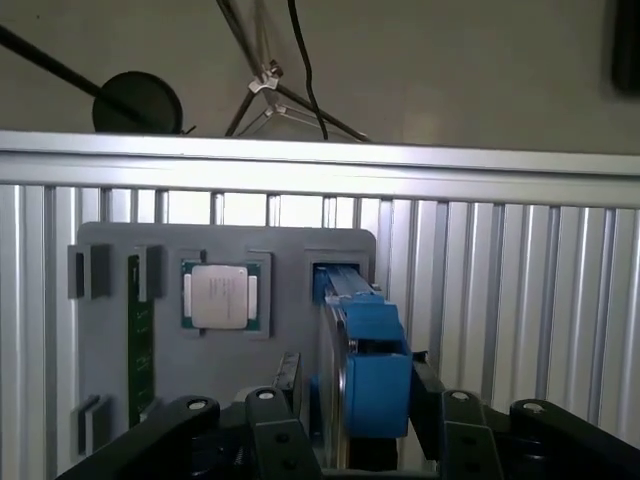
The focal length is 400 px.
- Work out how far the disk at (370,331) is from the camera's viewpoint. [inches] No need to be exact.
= 5
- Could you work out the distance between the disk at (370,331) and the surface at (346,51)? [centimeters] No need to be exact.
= 109
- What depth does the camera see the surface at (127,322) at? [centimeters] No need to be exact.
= 25
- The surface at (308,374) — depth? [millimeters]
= 272
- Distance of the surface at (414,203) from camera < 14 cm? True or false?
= False.
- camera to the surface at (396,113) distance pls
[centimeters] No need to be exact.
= 107
